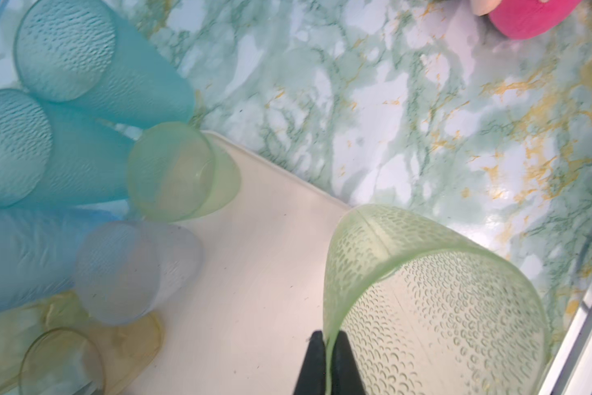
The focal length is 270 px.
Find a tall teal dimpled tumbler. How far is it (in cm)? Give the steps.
Pixel: (86, 62)
Endpoints: (74, 106), (136, 31)
Size in pixels = √((136 - 74)² + (106 - 31)²) = 97 px
Physical size ≈ 6.8 cm
Distance from the camera = focal length · physical size / size in pixels = 270 · 6.8 / 97 = 18.9 cm
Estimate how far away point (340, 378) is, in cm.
7.1
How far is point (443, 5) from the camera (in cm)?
28.2
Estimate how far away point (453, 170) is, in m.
0.27
